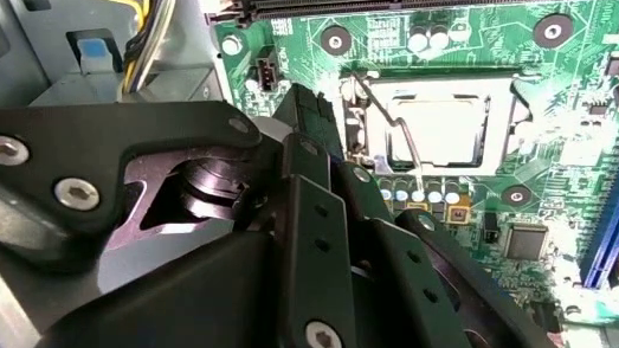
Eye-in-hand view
**I'm curious how wide the chip at pixel (526, 243) is.**
Roughly 1.7 centimetres.

